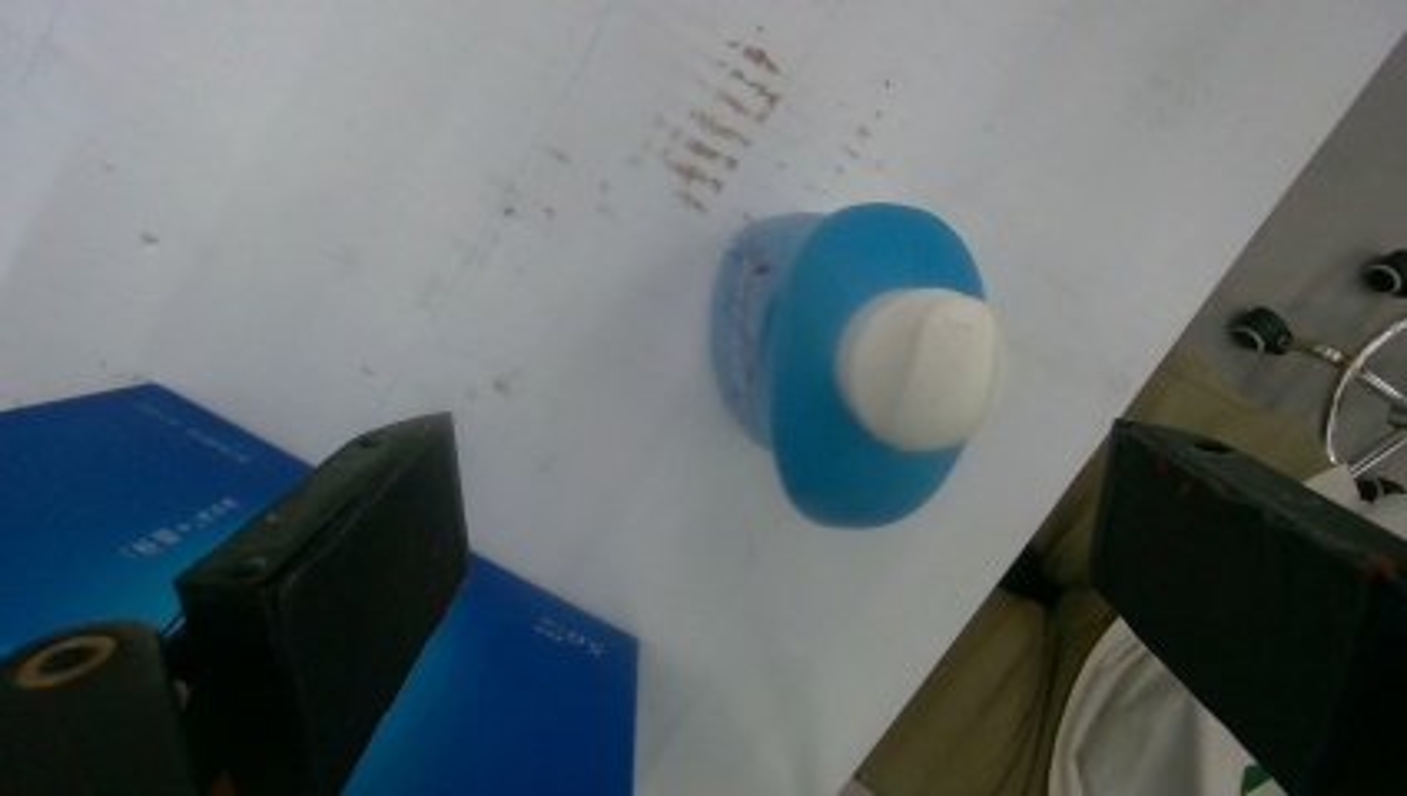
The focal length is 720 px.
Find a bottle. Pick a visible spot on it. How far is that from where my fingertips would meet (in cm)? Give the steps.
Where the fingertips would meet: at (764, 447), depth ≈ 11.4 cm
Bottle: at (871, 373), depth ≈ 14.9 cm
Ahead = object depth − fingertip depth = 14.9 − 11.4 = 3.5 cm
Right of the fingertips ≈ 2.5 cm
Down from the fingertips ≈ -1.3 cm
Distance = √(ahead² + right² + down²) = √(3.5² + 2.5² + (-1.3)²) = 4.5 cm
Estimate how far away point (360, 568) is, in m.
0.073
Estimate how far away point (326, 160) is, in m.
0.307
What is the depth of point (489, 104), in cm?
31.0
